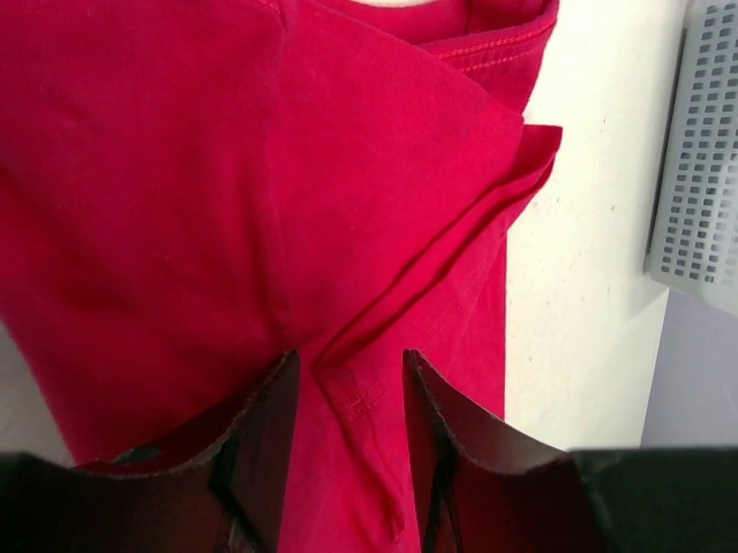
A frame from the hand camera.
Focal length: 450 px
(1) If the basket at pixel (x=703, y=151) were picked up and set down at the crimson-pink t-shirt at pixel (x=174, y=173), which way would it have moved across the image: left or right?
Solution: Left
(2) If the crimson-pink t-shirt at pixel (x=174, y=173) were pushed to the basket at pixel (x=703, y=151), would it move closer to the viewer or farther from the viewer?
Solution: Farther
